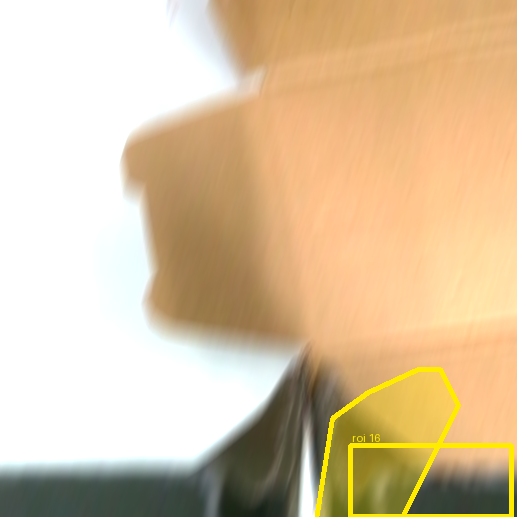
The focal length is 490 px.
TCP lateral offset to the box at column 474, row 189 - right by 0.05m
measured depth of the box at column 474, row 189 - 0.15m
